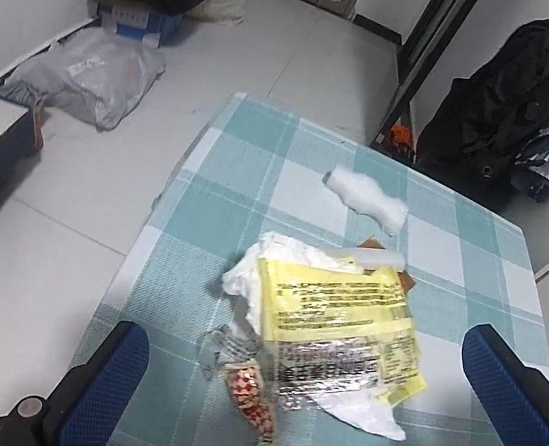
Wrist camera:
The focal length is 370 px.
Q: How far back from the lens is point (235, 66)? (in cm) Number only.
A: 128.3
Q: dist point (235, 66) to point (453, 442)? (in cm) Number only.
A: 132.2
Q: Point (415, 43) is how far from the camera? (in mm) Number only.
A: 1853
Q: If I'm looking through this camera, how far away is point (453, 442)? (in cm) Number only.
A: 23.4
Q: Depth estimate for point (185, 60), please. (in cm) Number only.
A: 120.4
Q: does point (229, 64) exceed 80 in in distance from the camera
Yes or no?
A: no
